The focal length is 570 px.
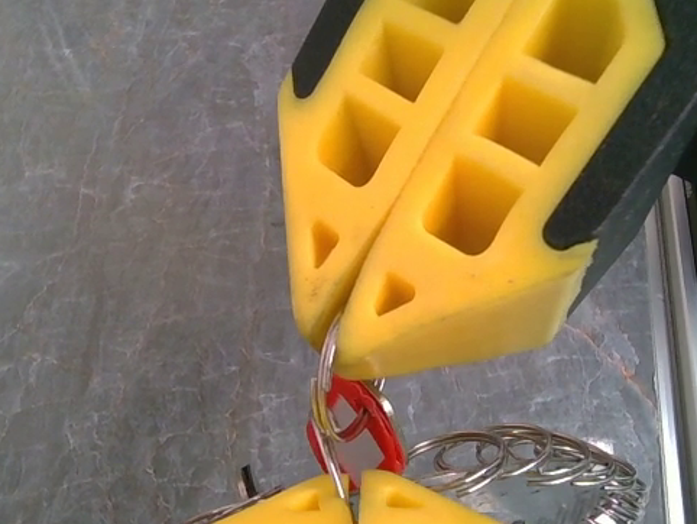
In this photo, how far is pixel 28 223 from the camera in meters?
0.358

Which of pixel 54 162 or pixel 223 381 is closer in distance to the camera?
pixel 223 381

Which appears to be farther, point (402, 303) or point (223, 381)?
point (223, 381)

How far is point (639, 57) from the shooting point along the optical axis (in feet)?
0.215

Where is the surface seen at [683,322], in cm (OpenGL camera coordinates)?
(19.3, -3.5, -32.3)

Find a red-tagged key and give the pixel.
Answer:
(359, 442)

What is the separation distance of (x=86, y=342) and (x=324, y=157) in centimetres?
26.8

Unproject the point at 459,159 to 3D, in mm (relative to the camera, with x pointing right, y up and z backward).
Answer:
(14, 13, -74)

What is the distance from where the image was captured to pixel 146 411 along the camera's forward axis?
28.2cm

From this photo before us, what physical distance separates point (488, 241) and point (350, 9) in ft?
0.126

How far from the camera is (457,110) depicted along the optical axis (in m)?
0.075

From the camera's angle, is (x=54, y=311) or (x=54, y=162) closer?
(x=54, y=311)

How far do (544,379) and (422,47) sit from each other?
0.840 ft

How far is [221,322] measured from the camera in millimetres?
316

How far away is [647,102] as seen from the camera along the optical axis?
0.065 meters

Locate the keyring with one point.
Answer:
[323, 403]

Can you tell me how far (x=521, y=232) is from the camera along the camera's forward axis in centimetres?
6.9

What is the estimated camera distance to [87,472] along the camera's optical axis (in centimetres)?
26.2

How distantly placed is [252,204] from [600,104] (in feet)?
1.048
